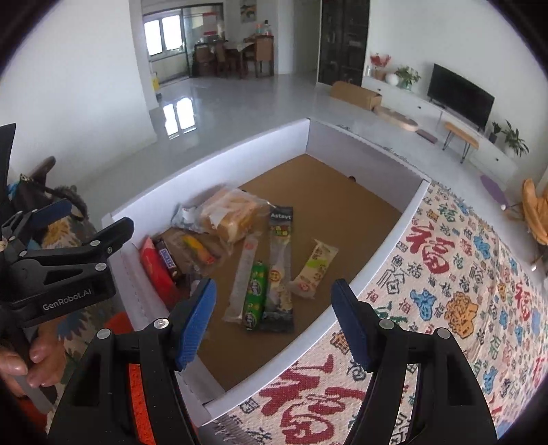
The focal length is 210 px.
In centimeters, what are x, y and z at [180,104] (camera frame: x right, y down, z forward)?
(-126.8, -169.6, 240.1)

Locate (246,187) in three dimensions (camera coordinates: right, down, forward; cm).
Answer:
(-5.2, -8.0, 42.1)

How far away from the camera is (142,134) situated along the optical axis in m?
1.482

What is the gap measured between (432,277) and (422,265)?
3.0cm

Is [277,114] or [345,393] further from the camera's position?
[277,114]

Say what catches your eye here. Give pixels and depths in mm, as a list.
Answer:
- green sausage (255, 296): 267 mm

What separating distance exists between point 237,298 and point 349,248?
7.60 inches

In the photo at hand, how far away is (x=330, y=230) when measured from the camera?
353 mm

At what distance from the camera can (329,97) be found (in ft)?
7.940

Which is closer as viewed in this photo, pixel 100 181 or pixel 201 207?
pixel 201 207

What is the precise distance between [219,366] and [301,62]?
460.5cm

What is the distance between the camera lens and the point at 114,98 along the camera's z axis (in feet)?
3.550

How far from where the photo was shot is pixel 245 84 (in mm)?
2883

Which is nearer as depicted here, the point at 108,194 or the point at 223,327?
the point at 223,327

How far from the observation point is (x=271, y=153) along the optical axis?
42.5 centimetres

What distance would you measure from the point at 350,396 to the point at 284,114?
2275 mm

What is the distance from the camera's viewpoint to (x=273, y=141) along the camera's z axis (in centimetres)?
40.8

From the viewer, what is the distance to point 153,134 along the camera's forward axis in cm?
157.5
